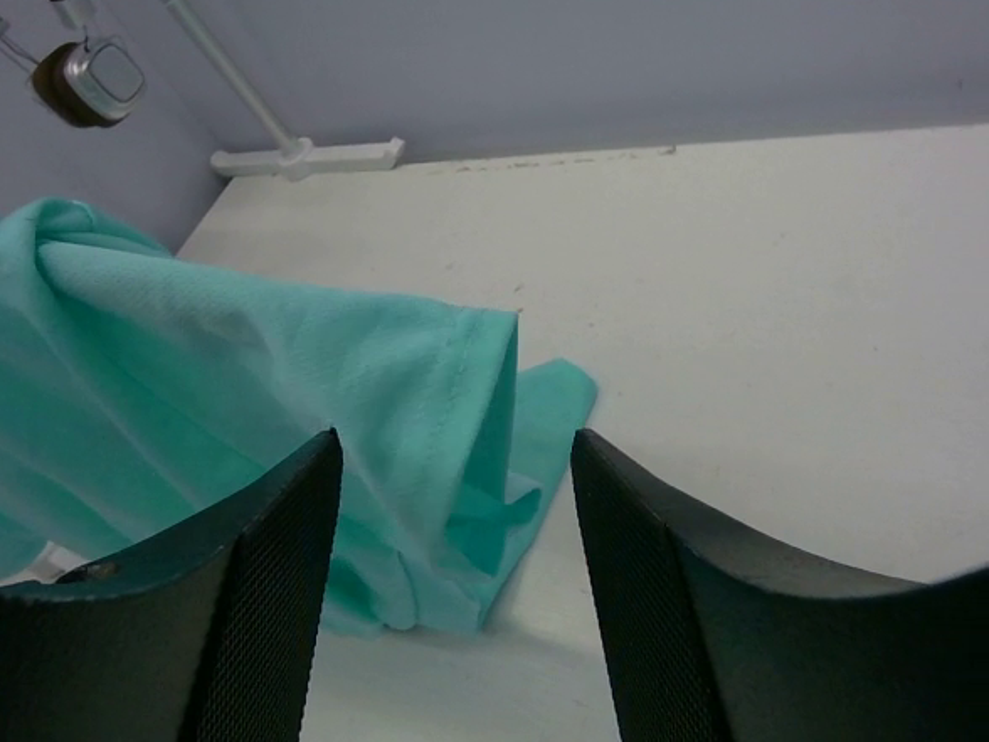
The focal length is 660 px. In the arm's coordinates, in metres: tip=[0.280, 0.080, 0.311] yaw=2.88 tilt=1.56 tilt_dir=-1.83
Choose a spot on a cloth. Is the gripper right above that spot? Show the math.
Cloth: pixel (108, 384)
Spot straight below the gripper: (694, 698)
Error right in the picture ≈ -0.101 m
Error up in the picture ≈ 0.031 m
Picture right, in the arm's axes = (cos(yaw), sin(yaw)) = (cos(2.88), sin(2.88)) = (-0.966, 0.259)
Picture up, in the arm's axes = (-sin(yaw), cos(yaw)) = (-0.259, -0.966)
Move = error right * picture right + error up * picture up = -0.101 * (-0.966, 0.259) + 0.031 * (-0.259, -0.966) = (0.090, -0.056) m
Target = tip + move = (0.280, 0.080) + (0.090, -0.056) = (0.370, 0.024) m
Distance to move = sqrt(0.090^2 + (-0.056)^2) = 0.106 m
Lined up (within 0.02 m)? 0.106 >= 0.02, so no
